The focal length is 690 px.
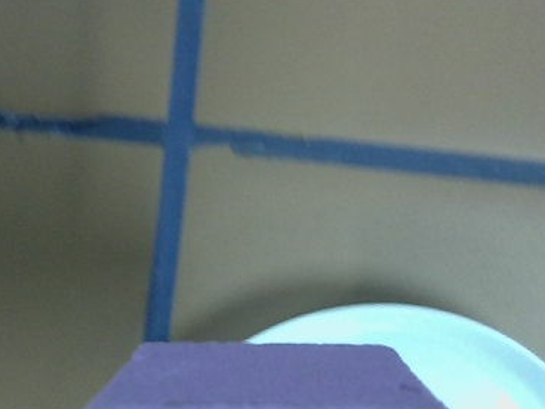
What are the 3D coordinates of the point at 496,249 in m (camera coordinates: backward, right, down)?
(-0.276, 0.087, 0.018)

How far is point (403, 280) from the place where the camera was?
272 mm

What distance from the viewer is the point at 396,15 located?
0.267 m

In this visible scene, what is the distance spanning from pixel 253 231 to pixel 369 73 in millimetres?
74

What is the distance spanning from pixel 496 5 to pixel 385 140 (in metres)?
0.065

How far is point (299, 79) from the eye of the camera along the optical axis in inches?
10.37

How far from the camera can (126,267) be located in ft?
0.847

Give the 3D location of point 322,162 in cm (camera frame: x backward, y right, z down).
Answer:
(-26.6, 1.9, -1.6)

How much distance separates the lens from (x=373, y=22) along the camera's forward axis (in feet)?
0.872

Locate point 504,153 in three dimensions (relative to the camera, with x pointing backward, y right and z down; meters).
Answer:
(-0.274, 0.089, -0.019)

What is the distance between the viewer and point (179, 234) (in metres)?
0.261

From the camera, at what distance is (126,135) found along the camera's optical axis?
0.839ft

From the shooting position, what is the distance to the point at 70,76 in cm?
25.1

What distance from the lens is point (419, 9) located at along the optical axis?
26.8 cm

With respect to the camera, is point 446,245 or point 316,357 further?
point 446,245

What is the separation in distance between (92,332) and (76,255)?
31 mm

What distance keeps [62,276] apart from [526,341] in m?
0.184

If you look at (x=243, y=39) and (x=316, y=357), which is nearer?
(x=316, y=357)

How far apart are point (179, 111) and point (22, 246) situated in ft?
0.257

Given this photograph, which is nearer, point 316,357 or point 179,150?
point 316,357

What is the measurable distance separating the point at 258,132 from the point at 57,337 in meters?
0.110
